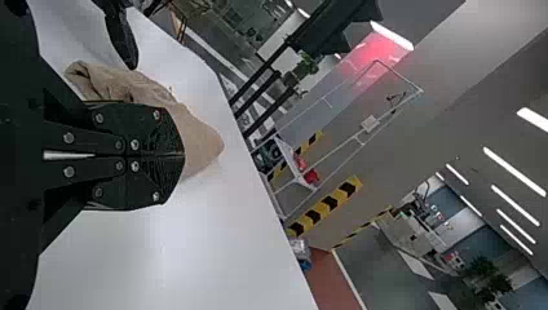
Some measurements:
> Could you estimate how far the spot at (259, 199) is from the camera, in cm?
It's 59.9 cm away.
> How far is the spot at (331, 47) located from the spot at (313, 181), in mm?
Looks like 1128 mm.
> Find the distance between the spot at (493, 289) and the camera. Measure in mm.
It's roughly 11634 mm from the lens.
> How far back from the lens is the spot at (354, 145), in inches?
94.2 in or so.
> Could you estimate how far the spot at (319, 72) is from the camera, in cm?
About 1063.0 cm.
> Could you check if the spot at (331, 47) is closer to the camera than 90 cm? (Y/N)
N
